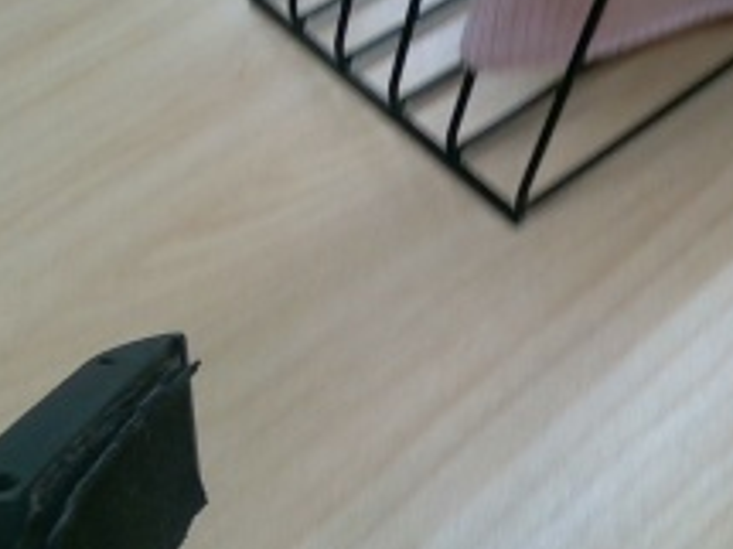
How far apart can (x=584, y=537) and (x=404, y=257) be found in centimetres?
9.4

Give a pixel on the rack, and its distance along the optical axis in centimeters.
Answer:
(513, 107), 24.8 centimeters

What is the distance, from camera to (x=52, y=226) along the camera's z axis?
0.825ft

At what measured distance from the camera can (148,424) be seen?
0.085 metres

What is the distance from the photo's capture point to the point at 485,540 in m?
0.167

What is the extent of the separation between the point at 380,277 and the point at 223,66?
0.119 m

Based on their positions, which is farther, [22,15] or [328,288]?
[22,15]

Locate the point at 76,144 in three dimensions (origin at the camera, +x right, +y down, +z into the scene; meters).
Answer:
(-0.102, -0.045, 0.273)

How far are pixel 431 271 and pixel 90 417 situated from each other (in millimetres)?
146

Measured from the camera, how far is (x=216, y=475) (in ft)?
0.620

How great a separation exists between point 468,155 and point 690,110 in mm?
73

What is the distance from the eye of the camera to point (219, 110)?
0.889ft

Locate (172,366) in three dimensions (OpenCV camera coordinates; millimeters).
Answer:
(-24, 12, 94)

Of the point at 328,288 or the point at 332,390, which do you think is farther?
the point at 328,288

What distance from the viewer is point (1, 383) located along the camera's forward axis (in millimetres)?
218

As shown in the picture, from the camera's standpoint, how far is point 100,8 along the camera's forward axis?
32.1 cm

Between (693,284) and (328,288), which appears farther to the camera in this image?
(328,288)

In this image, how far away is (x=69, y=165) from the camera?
267 mm
